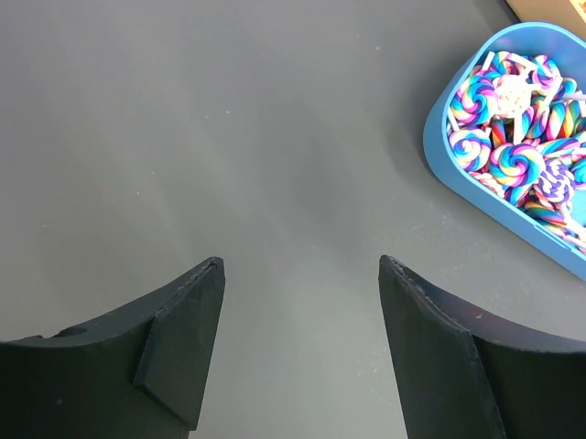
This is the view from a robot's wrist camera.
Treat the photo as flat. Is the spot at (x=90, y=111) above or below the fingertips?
above
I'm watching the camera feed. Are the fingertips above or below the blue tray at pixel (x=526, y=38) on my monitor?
below
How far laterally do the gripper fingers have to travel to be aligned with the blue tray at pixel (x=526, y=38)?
133mm to the right
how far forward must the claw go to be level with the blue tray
138mm
